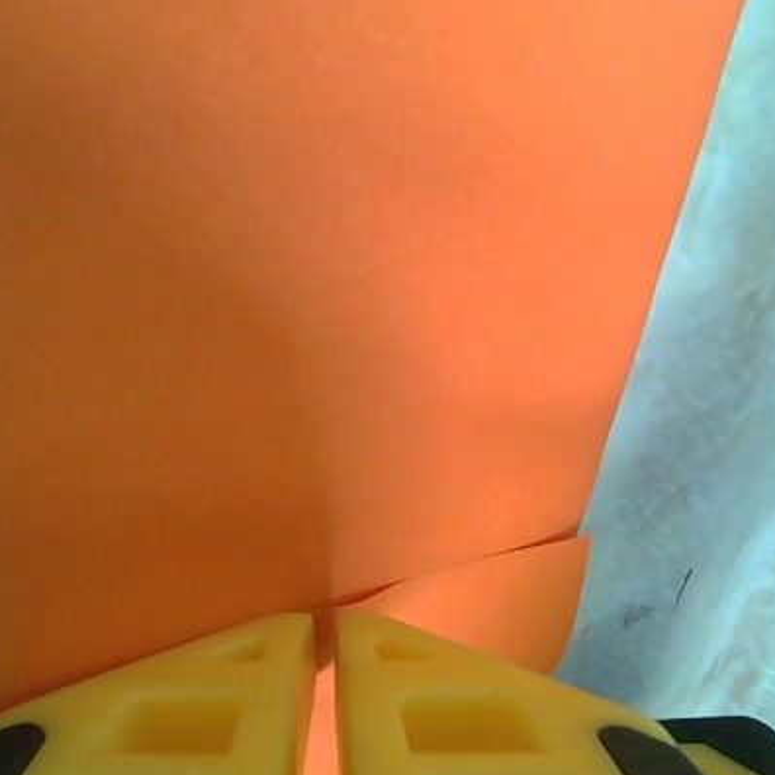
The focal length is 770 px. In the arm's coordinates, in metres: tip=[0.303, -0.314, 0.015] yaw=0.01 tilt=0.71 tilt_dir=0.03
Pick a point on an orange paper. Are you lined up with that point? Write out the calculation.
Orange paper: pixel (269, 243)
Spot straight below the gripper: (317, 643)
Offset right in the image ≈ -0.005 m
Offset up in the image ≈ 0.051 m
Image right, in the arm's axes = (cos(yaw), sin(yaw)) = (cos(0.01), sin(0.01)) = (1.000, 0.010)
Image up, in the arm's axes = (-sin(yaw), cos(yaw)) = (-0.010, 1.000)
Move = offset right · image right + offset up · image up = -0.005 · (1.000, 0.010) + 0.051 · (-0.010, 1.000) = (-0.006, 0.051) m
Target = tip + move = (0.303, -0.314) + (-0.006, 0.051) = (0.297, -0.263) m
Distance to move = √((-0.006)² + 0.051²) = 0.051 m
Lined up (within 0.02 m)? 0.051 ≥ 0.02, so no
